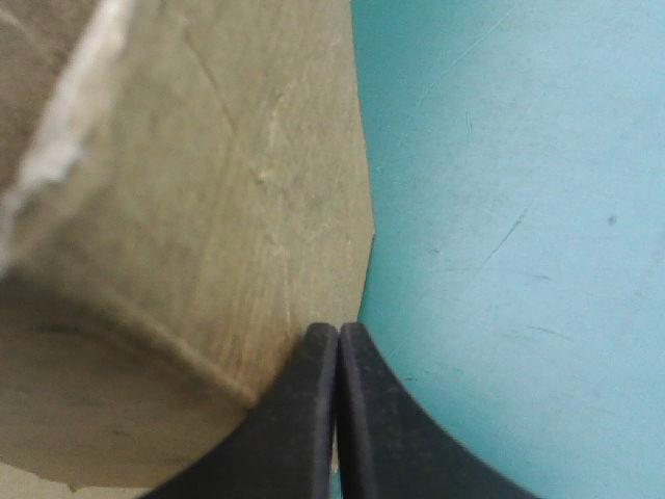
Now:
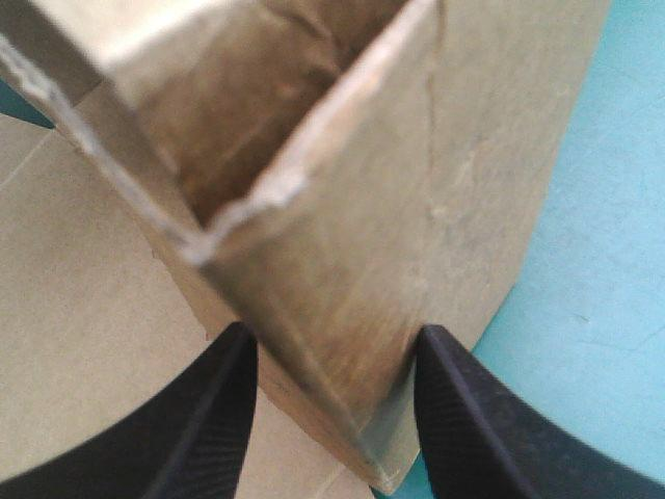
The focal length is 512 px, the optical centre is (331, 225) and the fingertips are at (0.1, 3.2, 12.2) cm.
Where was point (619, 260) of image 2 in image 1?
[458, 193]
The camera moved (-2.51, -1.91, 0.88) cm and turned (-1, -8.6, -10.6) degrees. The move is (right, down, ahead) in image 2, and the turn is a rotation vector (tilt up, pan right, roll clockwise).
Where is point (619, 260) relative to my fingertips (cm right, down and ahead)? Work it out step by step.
Match in image 1: (458, 193)
Lens distortion: small
With the camera's turn undone = (458, 193) rotated by (1, 8.6, 10.6) degrees = (548, 215)
Shift in x = 548 - 619 = -71 px
Pixels from centre = 548 - 331 = 217 px
Depth = (focal length * move right - pixels from centre * move ahead) / shift = (512 * (-2.51) - 217 * 0.88) / (-71) = (-1285.12 - 190.96) / (-71) = -1476.08 / (-71) = 20.8 cm
Right of the camera = (x - centre x) * depth / focal length = (619 - 331) * 20.8 / 512 = 11.7 cm
Down from the camera = (y - centre y) * depth / focal length = (260 - 225) * 20.8 / 512 = 1.4 cm
Offset = (right, down, depth) - fingertips = (11.7, 1.4, 20.8) - (0.1, 3.2, 12.2) = (11.6, -1.8, 8.6) cm
Between the fingers? no
